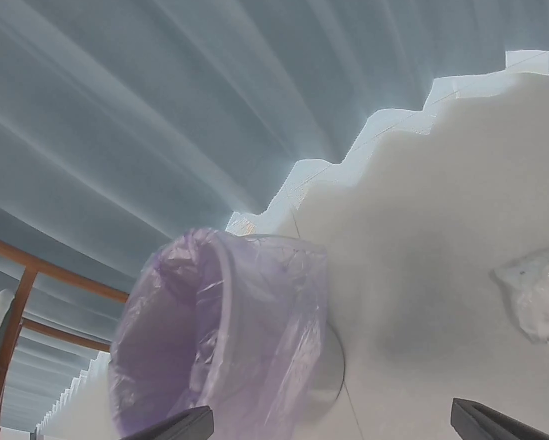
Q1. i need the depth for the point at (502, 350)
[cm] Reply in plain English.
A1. 19.8 cm or so.

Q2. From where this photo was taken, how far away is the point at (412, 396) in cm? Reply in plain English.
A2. About 23.6 cm.

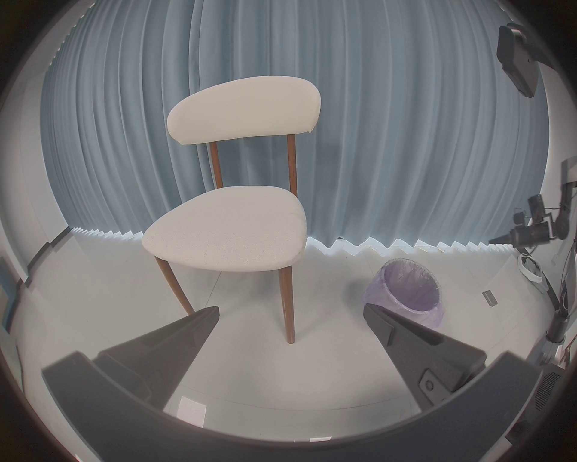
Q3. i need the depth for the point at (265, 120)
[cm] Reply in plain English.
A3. 39.1 cm or so.

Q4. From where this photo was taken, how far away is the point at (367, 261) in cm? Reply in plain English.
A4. About 81.7 cm.

